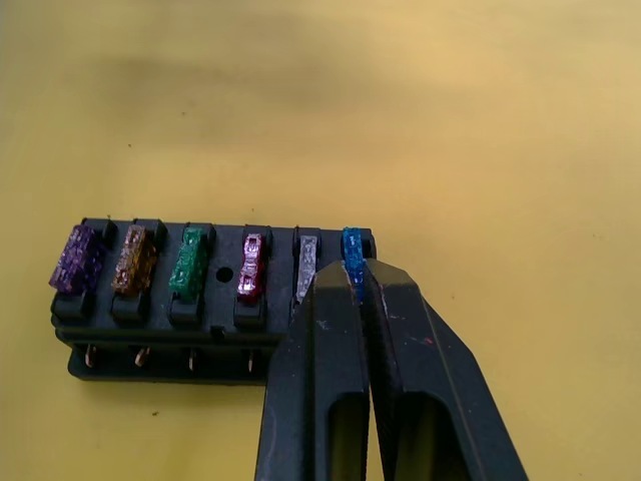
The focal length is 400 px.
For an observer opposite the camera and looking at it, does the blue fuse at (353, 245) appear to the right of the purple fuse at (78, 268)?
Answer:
no
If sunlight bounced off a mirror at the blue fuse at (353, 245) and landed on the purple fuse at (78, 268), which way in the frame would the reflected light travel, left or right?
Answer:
left
